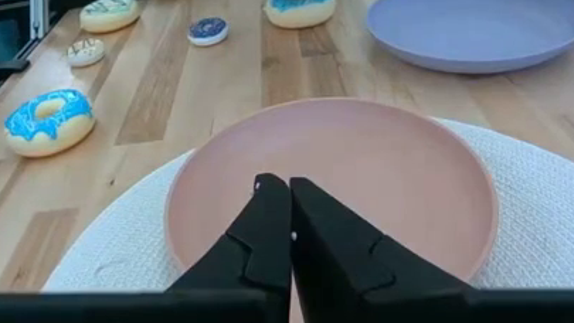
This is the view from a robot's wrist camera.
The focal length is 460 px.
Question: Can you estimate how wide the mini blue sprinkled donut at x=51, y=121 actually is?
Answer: 3.0 inches

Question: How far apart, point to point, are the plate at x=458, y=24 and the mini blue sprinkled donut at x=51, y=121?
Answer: 16.2 inches

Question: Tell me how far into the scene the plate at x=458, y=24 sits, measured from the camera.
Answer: 18.7 inches

